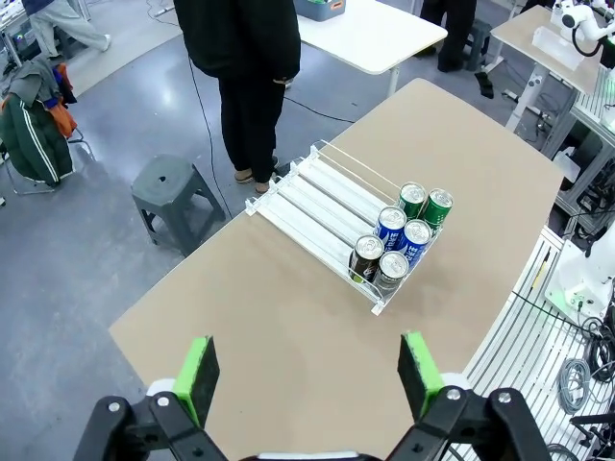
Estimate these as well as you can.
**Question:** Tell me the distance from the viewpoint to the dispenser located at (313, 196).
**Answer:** 2.7 ft from the camera.

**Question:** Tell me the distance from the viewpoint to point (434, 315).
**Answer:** 2.2 ft from the camera.

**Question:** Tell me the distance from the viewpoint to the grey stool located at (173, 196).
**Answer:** 4.6 ft from the camera.

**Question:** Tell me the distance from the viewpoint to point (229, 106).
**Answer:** 4.8 ft from the camera.

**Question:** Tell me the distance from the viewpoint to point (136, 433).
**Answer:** 0.3 ft from the camera.

